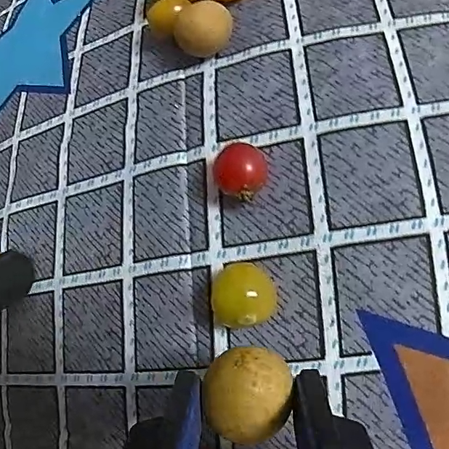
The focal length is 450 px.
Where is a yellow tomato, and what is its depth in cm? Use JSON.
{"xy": [243, 293], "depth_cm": 14.2}
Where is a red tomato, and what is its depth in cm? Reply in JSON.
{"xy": [240, 167], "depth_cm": 15.1}
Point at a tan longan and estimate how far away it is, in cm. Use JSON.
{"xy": [248, 394], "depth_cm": 11.0}
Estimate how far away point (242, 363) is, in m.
0.11
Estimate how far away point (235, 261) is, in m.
0.16
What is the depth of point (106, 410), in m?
0.17
